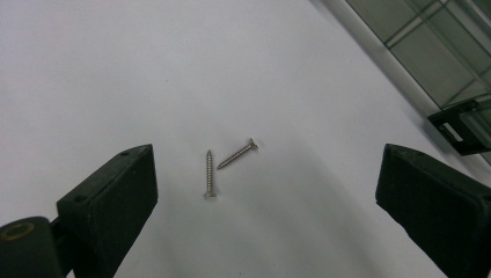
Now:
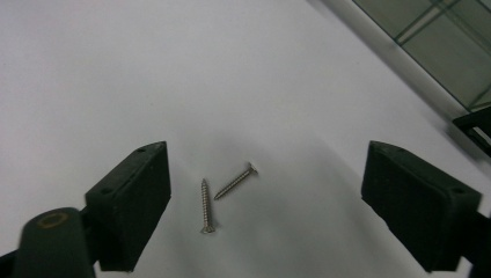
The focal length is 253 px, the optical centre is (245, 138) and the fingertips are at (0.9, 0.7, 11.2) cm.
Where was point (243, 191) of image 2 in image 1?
[243, 164]
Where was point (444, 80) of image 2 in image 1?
[423, 82]
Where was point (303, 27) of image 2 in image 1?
[306, 26]
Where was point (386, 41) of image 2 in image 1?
[377, 44]
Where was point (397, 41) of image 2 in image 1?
[386, 45]
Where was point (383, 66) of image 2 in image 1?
[373, 66]
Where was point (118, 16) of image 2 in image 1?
out of view
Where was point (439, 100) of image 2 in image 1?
[418, 99]
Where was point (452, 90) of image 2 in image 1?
[430, 92]
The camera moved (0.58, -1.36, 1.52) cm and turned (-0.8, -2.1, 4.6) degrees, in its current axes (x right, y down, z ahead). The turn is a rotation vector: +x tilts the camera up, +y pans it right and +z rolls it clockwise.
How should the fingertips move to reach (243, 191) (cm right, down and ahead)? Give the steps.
Same point in image 1: (243, 164)
Lens distortion: small
Without the rotation = (243, 164) rotated by (0.8, 2.1, -4.6) degrees = (254, 160)
Disparity in y = 160 − 191 = -31 px
Pixels from centre = 160 − 138 = 22 px
Depth = (focal length × move down − pixels from centre × move ahead) / disparity = (253 × (-1.36) − 22 × 1.52) / (-31) = (-344.08 − 33.44) / (-31) = -377.52 / (-31) = 12.2 cm
Right of the camera = (x − centre x) × depth / focal length = (243 − 245) × 12.2 / 253 = -0.1 cm
Down from the camera = (y − centre y) × depth / focal length = (191 − 138) × 12.2 / 253 = 2.6 cm
Offset = (right, down, depth) − fingertips = (-0.1, 2.6, 12.2) − (0.9, 0.7, 11.2) = (-1.0, 1.9, 1.0) cm
Between the fingers? no
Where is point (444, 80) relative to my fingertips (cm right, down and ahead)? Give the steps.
Same point in image 1: (423, 82)
Lens distortion: small
Without the rotation = (423, 82) rotated by (0.8, 2.1, -4.6) degrees = (432, 62)
Disparity in y = 62 − 80 = -18 px
Pixels from centre = 62 − 138 = -76 px
Depth = (focal length × move down − pixels from centre × move ahead) / disparity = (253 × (-1.36) − (-76) × 1.52) / (-18) = (-344.08 − (-115.52)) / (-18) = -228.56 / (-18) = 12.7 cm
Right of the camera = (x − centre x) × depth / focal length = (444 − 245) × 12.7 / 253 = 10.0 cm
Down from the camera = (y − centre y) × depth / focal length = (80 − 138) × 12.7 / 253 = -2.9 cm
Offset = (right, down, depth) − fingertips = (10.0, -2.9, 12.7) − (0.9, 0.7, 11.2) = (9.1, -3.6, 1.5) cm
Between the fingers? no
